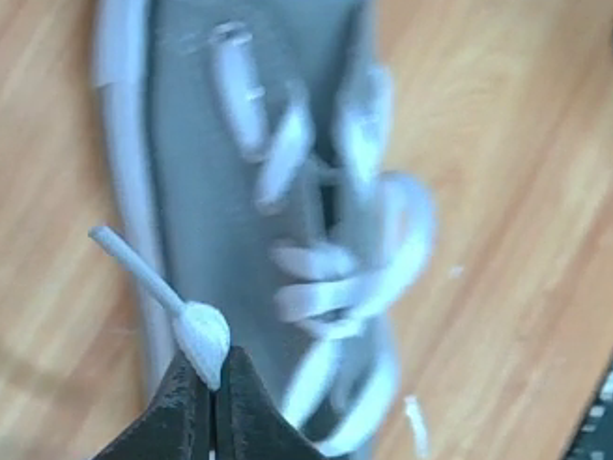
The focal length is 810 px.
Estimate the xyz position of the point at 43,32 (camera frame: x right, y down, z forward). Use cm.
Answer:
(-8.0, -6.0, 24.1)

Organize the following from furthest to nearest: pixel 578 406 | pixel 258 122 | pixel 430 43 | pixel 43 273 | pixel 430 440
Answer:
1. pixel 578 406
2. pixel 430 440
3. pixel 430 43
4. pixel 43 273
5. pixel 258 122

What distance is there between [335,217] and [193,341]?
0.375 ft

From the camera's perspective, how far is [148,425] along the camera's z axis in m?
0.100

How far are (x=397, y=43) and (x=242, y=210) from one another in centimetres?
12.6

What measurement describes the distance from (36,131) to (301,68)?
0.083 meters

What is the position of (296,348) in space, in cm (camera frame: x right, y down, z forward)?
(-0.3, 3.5, 23.6)

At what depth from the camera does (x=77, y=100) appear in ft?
0.821

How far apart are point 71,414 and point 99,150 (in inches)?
3.49

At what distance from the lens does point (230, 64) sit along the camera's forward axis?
8.90 inches

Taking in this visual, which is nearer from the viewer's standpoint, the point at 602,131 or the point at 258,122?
the point at 258,122

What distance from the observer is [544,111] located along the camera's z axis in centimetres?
38.9

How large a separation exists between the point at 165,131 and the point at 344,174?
5.4 cm

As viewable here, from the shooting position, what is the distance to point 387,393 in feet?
0.868

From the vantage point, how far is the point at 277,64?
0.231 metres

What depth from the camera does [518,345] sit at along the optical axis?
1.320 feet

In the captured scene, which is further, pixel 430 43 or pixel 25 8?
pixel 430 43

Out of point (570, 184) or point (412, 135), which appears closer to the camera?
point (412, 135)

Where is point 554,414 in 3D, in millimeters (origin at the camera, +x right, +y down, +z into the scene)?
(127, 96, 430)

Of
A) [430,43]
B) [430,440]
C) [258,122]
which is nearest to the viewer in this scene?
[258,122]

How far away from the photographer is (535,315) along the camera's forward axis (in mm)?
407

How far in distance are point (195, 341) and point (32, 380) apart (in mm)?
149

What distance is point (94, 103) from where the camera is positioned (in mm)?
254
